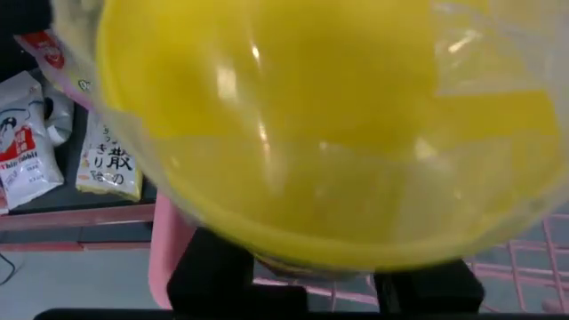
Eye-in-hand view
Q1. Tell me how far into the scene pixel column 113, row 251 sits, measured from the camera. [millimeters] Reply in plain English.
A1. In camera coordinates, pixel column 113, row 251 has a depth of 1023 mm.

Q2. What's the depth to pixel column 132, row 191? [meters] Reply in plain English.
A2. From the lens, pixel column 132, row 191 is about 0.429 m away.

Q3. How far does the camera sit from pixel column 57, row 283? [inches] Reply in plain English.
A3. Along the camera's viewing axis, pixel column 57, row 283 is 42.9 in out.

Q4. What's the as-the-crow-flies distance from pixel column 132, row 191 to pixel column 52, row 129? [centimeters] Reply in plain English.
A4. Pixel column 132, row 191 and pixel column 52, row 129 are 20.7 cm apart.

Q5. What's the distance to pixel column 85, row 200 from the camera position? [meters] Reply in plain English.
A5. Seen from the camera, pixel column 85, row 200 lies at a depth of 0.465 m.

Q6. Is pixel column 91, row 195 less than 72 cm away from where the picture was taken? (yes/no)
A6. yes

